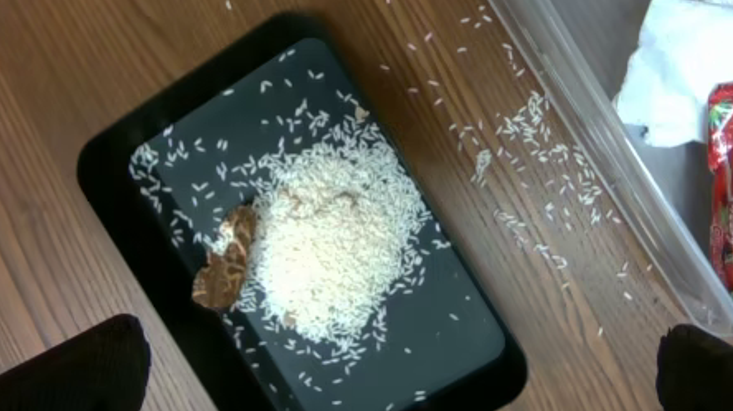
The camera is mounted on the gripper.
Input: What advance is still needed to bring the fingertips level with the brown food scrap at (223, 276) in inches? Round it. Reply in plain English.
Output: About 8 in.
Input: Depth of the black tray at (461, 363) from the viewer in inches? Round it. Reply in plain English.
Output: About 14 in from the camera.
Input: In the gripper's camera frame: up or down to point at the black tray? Reply in plain English.
Output: Down, in the image.
